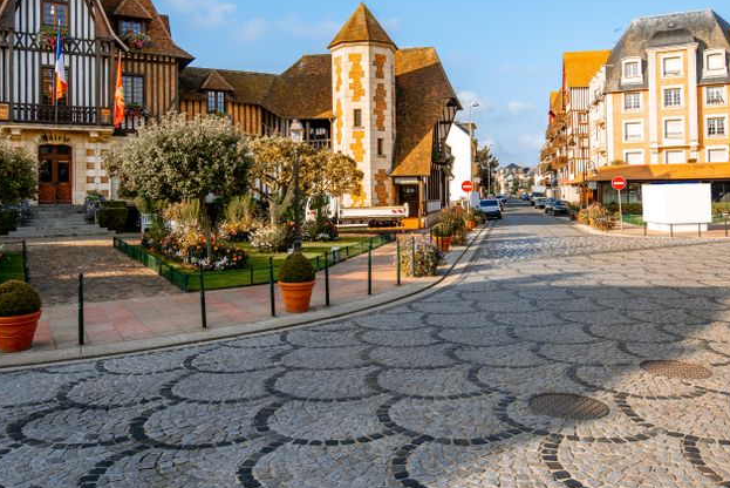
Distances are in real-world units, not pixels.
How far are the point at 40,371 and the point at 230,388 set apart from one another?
9.96 feet

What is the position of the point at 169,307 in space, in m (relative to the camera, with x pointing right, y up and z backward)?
(-3.96, -1.28, -12.88)

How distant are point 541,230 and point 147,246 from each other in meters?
22.6

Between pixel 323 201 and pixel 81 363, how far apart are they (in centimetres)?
1963

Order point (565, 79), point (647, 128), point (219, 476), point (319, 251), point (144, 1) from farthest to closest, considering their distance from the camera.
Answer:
1. point (565, 79)
2. point (647, 128)
3. point (144, 1)
4. point (319, 251)
5. point (219, 476)

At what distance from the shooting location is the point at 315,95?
39.5 meters

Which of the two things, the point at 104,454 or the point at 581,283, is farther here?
the point at 581,283

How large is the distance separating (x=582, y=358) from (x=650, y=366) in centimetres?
86

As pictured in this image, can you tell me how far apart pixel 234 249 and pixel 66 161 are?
18.0 meters

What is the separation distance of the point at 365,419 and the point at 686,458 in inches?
116

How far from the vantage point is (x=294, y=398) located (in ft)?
23.4

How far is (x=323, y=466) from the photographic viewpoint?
5326 millimetres

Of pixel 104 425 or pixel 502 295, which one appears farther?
pixel 502 295

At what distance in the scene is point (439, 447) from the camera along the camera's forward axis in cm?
563

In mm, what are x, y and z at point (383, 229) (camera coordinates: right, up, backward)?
(1067, 838, -33562)

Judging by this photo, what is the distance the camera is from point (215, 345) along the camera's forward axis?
10054 mm

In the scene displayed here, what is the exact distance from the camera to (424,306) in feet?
42.7

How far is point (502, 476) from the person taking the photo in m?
5.04

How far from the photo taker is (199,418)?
6609mm

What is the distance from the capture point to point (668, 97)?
4711cm

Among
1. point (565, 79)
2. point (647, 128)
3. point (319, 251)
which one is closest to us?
point (319, 251)

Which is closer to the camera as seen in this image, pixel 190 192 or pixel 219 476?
pixel 219 476

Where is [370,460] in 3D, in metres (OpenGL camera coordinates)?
(0.06, -1.83, -5.40)
